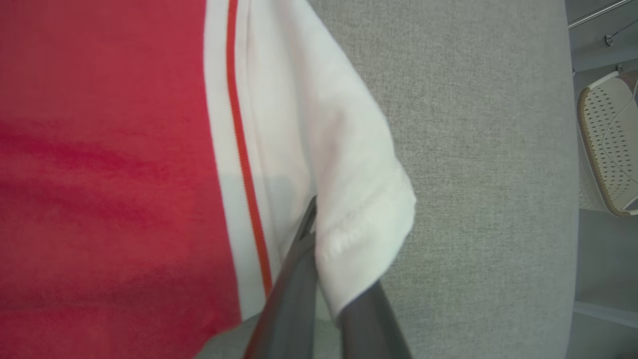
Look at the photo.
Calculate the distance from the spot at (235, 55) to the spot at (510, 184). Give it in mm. 167
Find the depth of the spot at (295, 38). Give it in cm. 10.1
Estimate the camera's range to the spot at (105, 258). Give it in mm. 88
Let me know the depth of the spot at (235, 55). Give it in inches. 4.0
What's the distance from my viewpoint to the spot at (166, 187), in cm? 9.4
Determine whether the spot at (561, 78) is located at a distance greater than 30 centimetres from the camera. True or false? False.
